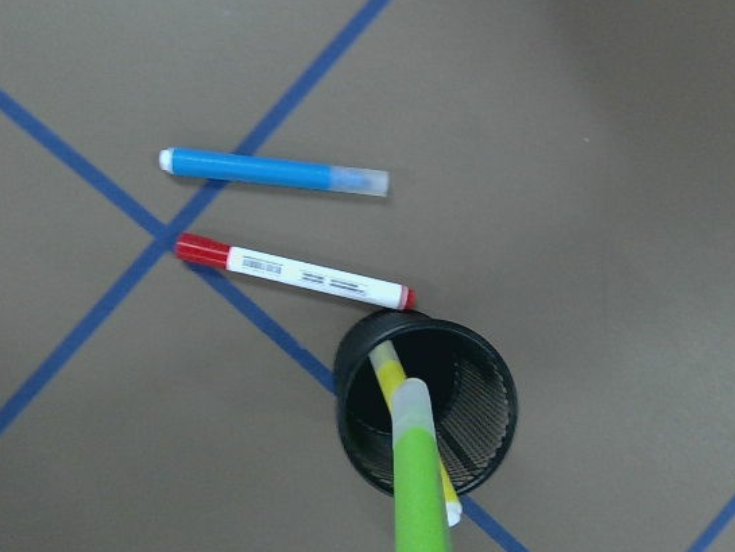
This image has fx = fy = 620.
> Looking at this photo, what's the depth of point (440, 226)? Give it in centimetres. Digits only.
39.2
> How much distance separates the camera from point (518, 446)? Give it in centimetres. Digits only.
40.5
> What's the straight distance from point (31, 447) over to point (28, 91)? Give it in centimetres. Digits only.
20.9
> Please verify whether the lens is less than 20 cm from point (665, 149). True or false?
False.
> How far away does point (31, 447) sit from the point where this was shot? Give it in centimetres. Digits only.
37.1
